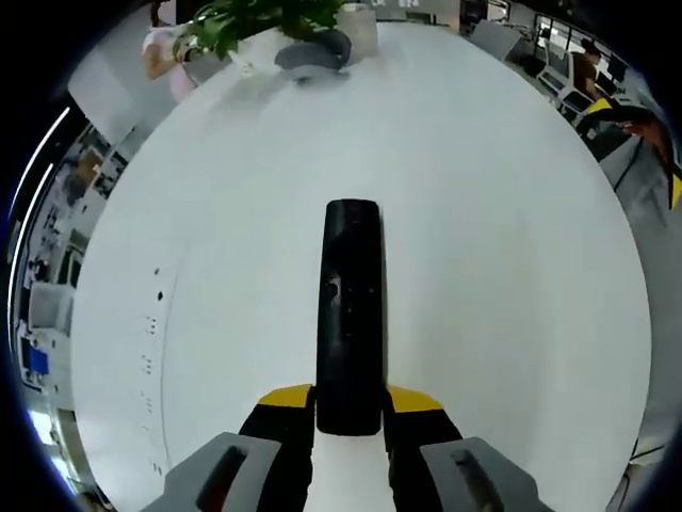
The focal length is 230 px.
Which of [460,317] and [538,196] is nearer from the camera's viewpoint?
[460,317]

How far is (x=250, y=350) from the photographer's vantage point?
14.0 cm

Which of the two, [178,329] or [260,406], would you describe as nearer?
[260,406]

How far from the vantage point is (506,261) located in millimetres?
137

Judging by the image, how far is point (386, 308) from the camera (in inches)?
5.47

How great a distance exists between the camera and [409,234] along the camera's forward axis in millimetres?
154

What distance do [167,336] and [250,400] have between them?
11.0 centimetres

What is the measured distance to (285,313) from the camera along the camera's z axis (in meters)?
0.15

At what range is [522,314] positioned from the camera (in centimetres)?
12.4

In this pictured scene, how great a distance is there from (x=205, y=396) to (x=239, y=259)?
0.12 m

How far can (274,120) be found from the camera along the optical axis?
235 millimetres

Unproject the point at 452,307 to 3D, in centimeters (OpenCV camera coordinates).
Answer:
(6.4, 2.1, 13.3)

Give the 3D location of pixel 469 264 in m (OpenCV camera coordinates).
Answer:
(0.080, -0.007, 0.141)

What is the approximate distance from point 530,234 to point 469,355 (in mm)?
113

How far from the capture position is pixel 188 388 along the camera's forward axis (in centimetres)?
13.5

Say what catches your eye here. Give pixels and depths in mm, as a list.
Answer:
- remote control [350,315]: 120 mm
- worktop [480,267]: 139 mm

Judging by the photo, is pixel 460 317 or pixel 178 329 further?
pixel 178 329

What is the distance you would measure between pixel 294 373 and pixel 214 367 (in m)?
0.07
